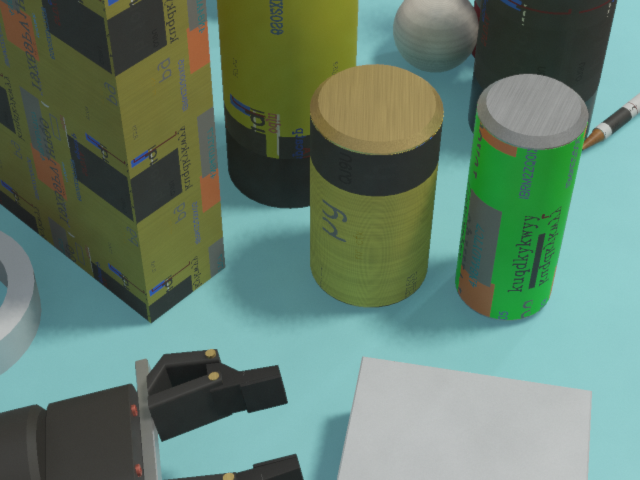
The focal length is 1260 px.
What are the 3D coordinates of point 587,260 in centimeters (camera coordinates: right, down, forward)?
(15.1, 1.2, 71.2)

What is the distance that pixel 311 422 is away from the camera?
2.086 feet

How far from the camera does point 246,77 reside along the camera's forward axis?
675 millimetres

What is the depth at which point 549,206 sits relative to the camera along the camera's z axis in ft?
2.019

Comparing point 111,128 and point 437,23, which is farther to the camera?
point 437,23

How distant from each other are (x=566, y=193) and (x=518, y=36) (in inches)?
4.97

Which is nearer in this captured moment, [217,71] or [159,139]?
[159,139]

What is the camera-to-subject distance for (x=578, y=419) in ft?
1.914

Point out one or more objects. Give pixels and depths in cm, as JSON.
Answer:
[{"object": "ball", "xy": [435, 33], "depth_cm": 78.5}]

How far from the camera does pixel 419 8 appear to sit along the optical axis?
788 mm

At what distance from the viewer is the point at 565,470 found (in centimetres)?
56.5

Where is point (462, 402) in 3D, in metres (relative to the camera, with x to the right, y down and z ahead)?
(0.067, 0.076, 0.590)

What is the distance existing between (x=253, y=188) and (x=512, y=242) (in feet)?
0.569

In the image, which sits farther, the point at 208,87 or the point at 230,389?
the point at 208,87

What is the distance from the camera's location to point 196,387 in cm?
54.3

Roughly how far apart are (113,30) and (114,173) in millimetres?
92

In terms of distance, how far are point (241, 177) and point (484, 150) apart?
0.601ft

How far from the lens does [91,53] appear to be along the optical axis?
0.557 meters
